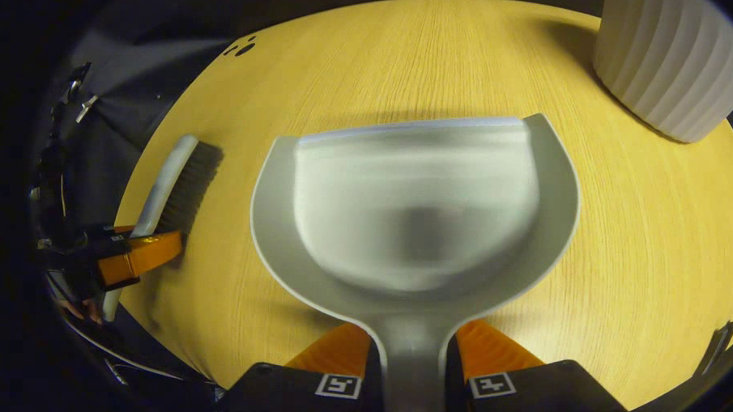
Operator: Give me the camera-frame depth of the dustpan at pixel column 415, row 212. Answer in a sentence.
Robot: The estimated depth of the dustpan at pixel column 415, row 212 from the camera is 16.8 centimeters.
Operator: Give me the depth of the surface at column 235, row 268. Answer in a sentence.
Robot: The estimated depth of the surface at column 235, row 268 from the camera is 20.8 centimeters.
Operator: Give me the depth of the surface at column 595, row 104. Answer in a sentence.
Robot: The estimated depth of the surface at column 595, row 104 from the camera is 16.6 centimeters.
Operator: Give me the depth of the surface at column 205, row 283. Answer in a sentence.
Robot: The estimated depth of the surface at column 205, row 283 from the camera is 21.4 centimeters.
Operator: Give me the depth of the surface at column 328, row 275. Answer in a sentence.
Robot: The estimated depth of the surface at column 328, row 275 from the camera is 16.3 centimeters.
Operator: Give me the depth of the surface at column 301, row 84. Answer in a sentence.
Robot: The estimated depth of the surface at column 301, row 84 from the camera is 28.3 centimeters.
